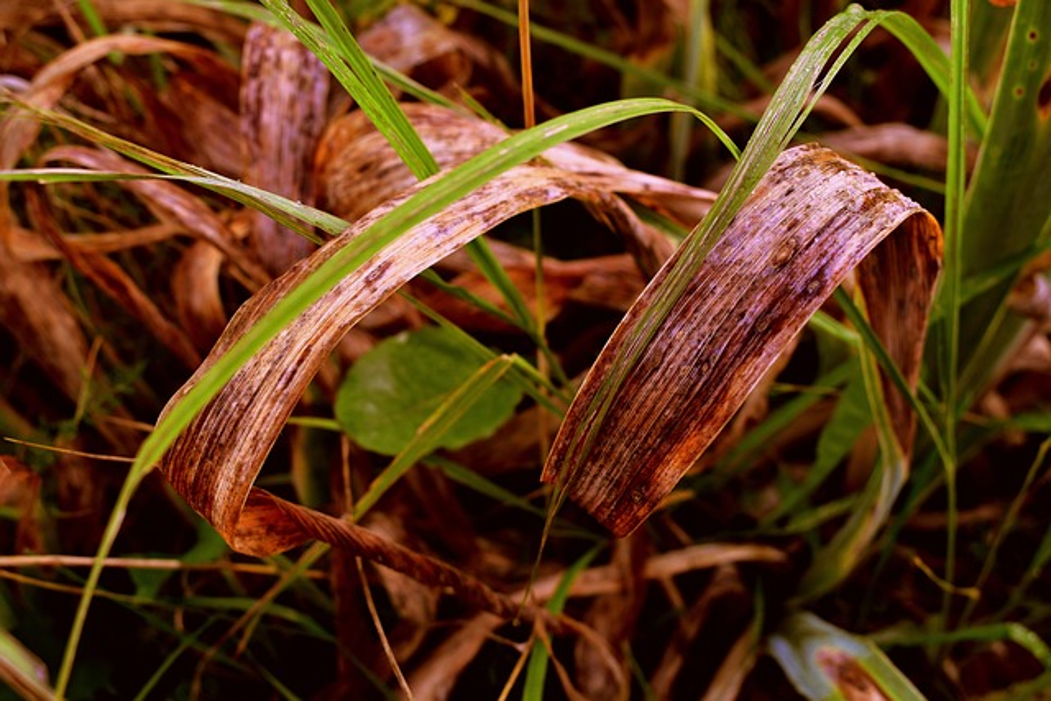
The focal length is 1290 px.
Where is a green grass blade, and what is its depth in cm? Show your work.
Position in the image: (938, 69)
Edge pixels: (892, 12), (984, 133)
Size in the image = sqrt((984 - 892)**2 + (133 - 12)**2) = 152 px
Real size ~ 4.0 cm
Distance from the camera = focal length * real size / size in the image = 1290 * 4.0 / 152 = 33.9 cm
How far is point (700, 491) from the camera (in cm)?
43.6
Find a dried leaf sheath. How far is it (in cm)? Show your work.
Position in the image: (748, 327)
Edge pixels: (567, 488), (902, 196)
Size in the image = sqrt((902 - 567)**2 + (488 - 196)**2) = 444 px
Real size ~ 9.6 cm
Distance from the camera = focal length * real size / size in the image = 1290 * 9.6 / 444 = 27.9 cm
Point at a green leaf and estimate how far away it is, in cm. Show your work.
Position in the image: (416, 393)
Edge pixels: (337, 396), (518, 389)
Size in the image = sqrt((518 - 337)**2 + (396 - 389)**2) = 181 px
Real size ~ 5.3 cm
Distance from the camera = focal length * real size / size in the image = 1290 * 5.3 / 181 = 37.8 cm
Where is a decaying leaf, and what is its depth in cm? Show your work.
Position in the image: (316, 337)
Edge pixels: (217, 529), (606, 160)
Size in the image = sqrt((606 - 217)**2 + (529 - 160)**2) = 536 px
Real size ~ 11.9 cm
Distance from the camera = focal length * real size / size in the image = 1290 * 11.9 / 536 = 28.6 cm
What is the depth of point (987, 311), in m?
0.384
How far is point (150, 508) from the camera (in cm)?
44.4
